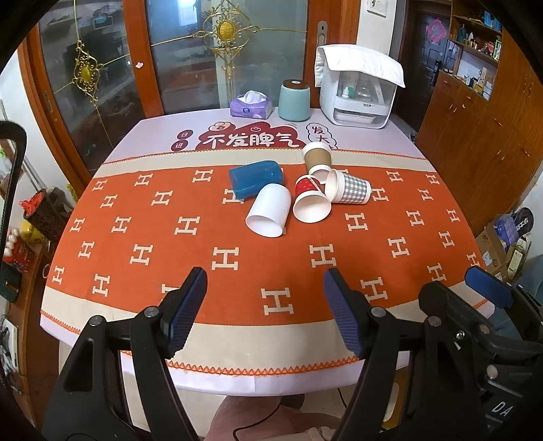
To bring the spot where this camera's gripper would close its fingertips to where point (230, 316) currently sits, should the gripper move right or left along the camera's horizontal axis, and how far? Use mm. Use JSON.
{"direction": "left", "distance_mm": 61}

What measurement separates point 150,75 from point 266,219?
0.83 meters

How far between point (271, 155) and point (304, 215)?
259 mm

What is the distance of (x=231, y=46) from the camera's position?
652 millimetres

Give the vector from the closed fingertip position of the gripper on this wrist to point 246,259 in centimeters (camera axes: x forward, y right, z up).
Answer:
(27.0, -3.7, -5.1)

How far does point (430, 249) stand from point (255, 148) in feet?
1.93

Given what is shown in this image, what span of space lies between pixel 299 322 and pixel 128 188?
0.57 metres

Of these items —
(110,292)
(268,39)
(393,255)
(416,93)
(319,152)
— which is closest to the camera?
(110,292)

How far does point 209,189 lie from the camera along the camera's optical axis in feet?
1.69

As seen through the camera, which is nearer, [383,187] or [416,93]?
[383,187]

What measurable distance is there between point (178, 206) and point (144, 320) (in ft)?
1.46

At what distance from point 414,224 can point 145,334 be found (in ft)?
1.95

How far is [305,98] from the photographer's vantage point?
668mm

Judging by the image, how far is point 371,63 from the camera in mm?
541

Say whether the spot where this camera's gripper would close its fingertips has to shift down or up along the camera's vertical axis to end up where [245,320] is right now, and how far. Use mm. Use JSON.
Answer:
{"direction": "down", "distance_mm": 146}

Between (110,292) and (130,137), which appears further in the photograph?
(130,137)

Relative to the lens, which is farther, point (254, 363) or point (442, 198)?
point (442, 198)

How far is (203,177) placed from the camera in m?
0.54

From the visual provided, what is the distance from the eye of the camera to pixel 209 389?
0.24 metres

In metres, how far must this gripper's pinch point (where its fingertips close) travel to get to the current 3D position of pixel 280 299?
0.25

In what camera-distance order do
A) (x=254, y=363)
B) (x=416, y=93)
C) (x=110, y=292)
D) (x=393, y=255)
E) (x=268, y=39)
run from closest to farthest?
(x=254, y=363) < (x=110, y=292) < (x=393, y=255) < (x=268, y=39) < (x=416, y=93)

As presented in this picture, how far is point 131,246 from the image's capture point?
0.40 m

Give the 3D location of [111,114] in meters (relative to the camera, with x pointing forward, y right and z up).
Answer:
(0.827, -0.859, 0.564)

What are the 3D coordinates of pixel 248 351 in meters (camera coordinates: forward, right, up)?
(0.291, -0.028, -0.224)

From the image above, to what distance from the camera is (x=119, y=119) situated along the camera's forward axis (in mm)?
869

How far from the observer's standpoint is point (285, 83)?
0.68m

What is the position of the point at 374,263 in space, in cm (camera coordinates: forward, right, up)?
(39.4, 23.0, -10.2)
